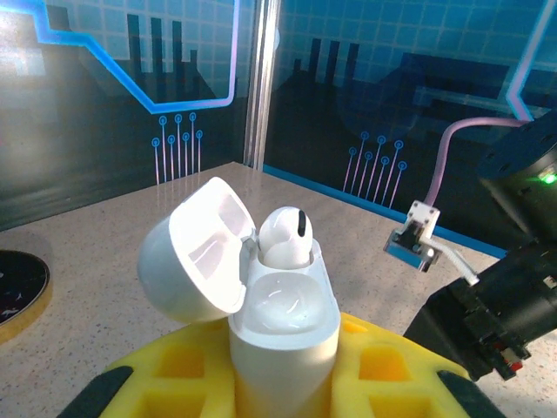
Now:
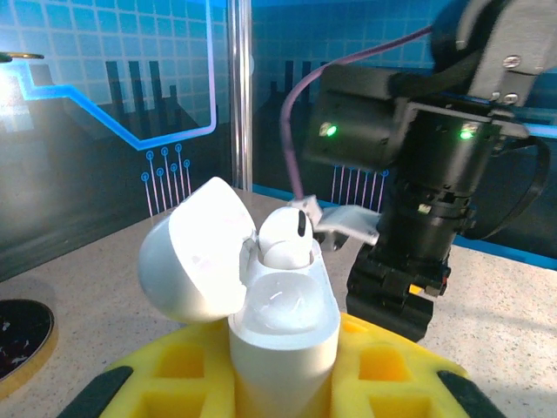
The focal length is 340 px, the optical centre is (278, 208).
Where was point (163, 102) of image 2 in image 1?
[182, 66]
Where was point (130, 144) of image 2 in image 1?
[144, 106]
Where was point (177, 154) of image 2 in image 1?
[190, 123]
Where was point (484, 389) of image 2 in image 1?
[493, 396]
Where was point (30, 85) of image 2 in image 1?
[45, 28]
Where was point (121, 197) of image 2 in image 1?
[129, 160]
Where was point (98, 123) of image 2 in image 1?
[113, 79]
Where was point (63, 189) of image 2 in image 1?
[70, 144]
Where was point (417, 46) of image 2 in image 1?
[455, 34]
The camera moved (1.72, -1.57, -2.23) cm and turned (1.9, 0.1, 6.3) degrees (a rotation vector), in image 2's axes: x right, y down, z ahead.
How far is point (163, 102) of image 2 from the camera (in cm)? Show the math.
Match in image 1: (182, 66)
Lens distortion: small
With the camera's turn undone = (182, 66) rotated by (-1.9, -0.1, -6.3) degrees = (168, 90)
Disparity in y = 90 − 102 = -12 px
Pixels from centre = 90 − 208 = -118 px
Depth = (focal length × move down − pixels from centre × move ahead) ÷ disparity = (340 × (-1.57) − (-118) × (-2.23)) ÷ (-12) = (-533.8 − 263.14) ÷ (-12) = -796.94 ÷ (-12) = 66.4 cm
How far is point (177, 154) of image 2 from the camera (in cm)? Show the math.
Match in image 1: (190, 123)
Lens distortion: small
With the camera's turn undone = (190, 123) rotated by (-1.9, -0.1, -6.3) degrees = (182, 145)
Disparity in y = 145 − 154 = -9 px, too small to triangulate
Depth by eye ≈ 72.2 cm
